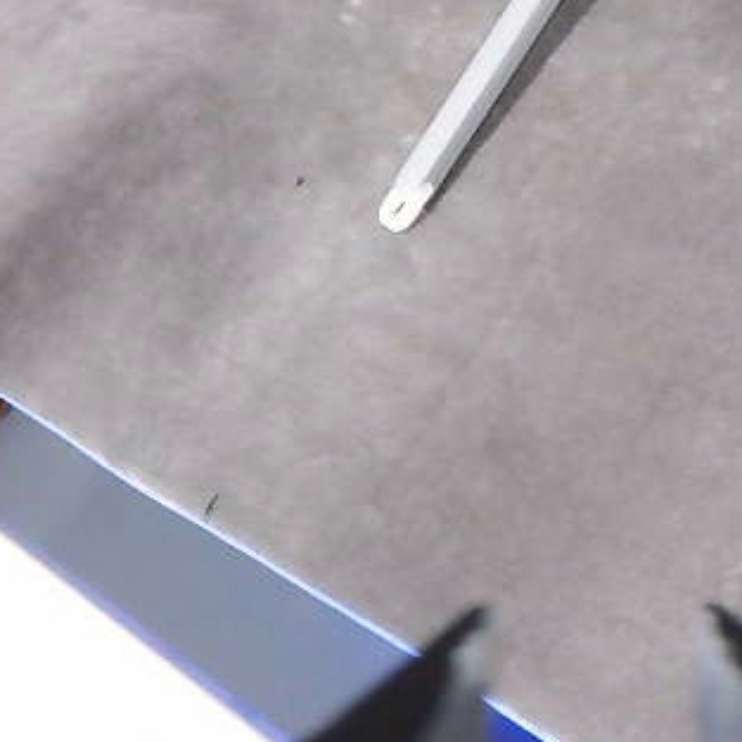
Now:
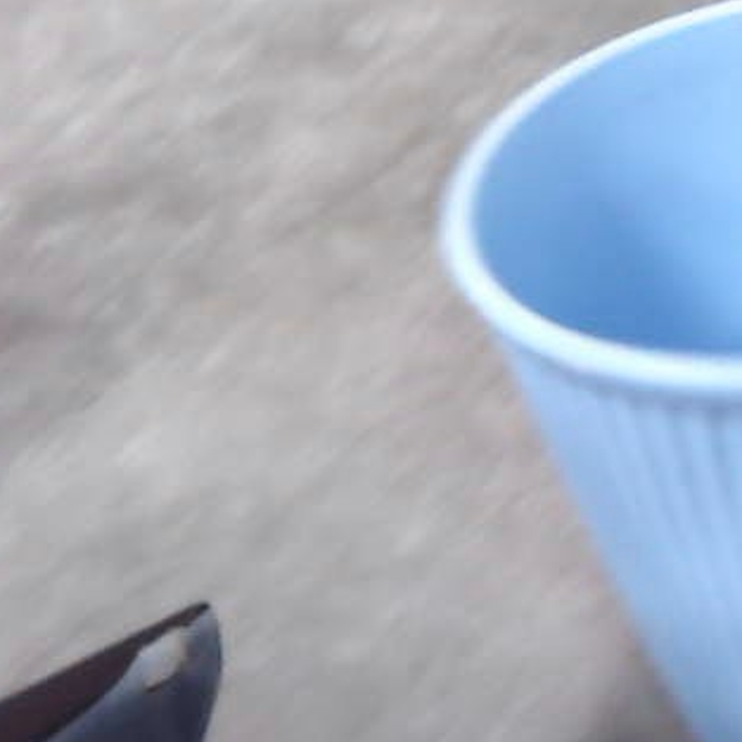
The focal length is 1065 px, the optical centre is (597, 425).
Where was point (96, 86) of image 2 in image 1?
out of view
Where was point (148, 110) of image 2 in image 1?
out of view
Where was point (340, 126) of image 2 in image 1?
out of view
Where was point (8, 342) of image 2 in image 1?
[460, 5]
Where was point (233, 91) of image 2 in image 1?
out of view
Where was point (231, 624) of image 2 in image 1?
[630, 137]
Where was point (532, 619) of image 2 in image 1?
out of view
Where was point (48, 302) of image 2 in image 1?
out of view
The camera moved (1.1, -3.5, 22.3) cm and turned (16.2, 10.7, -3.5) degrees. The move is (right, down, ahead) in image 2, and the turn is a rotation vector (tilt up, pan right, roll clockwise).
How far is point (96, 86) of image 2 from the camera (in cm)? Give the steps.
In image 1: out of view, so can't triangulate
Depth by eye ≈ 38.7 cm
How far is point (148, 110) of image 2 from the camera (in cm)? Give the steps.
In image 1: out of view, so can't triangulate
Depth by eye ≈ 36.9 cm
